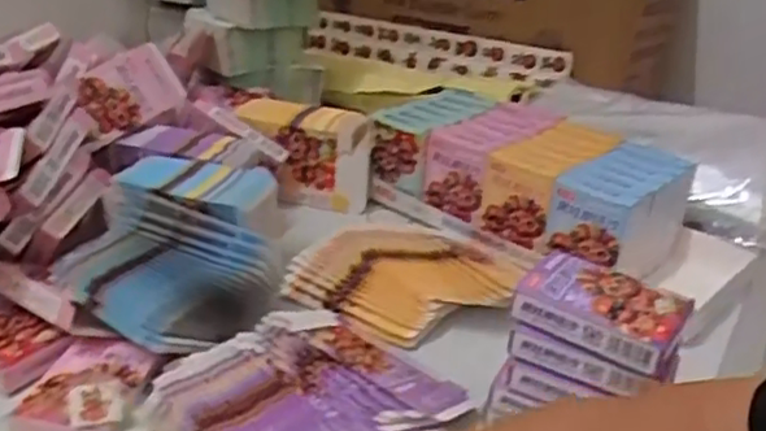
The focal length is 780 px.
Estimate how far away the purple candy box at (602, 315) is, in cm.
46.6
